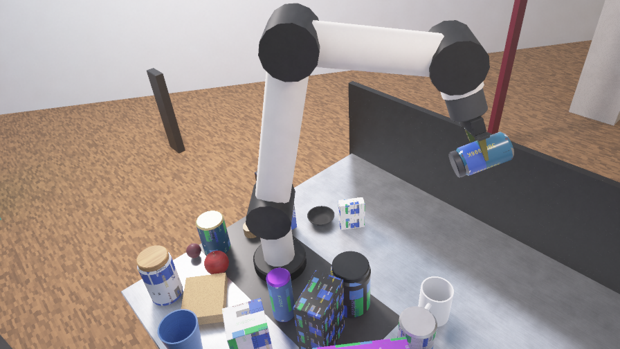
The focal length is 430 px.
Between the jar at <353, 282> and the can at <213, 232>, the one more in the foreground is the jar.
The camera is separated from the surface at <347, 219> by 120.0 centimetres.
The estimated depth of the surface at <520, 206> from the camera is 109.1 centimetres.
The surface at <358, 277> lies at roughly 90.9 centimetres from the camera.
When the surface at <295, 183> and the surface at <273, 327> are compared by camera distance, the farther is the surface at <295, 183>.
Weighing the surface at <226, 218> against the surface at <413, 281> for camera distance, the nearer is the surface at <413, 281>.
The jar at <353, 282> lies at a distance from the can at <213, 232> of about 40.4 centimetres.
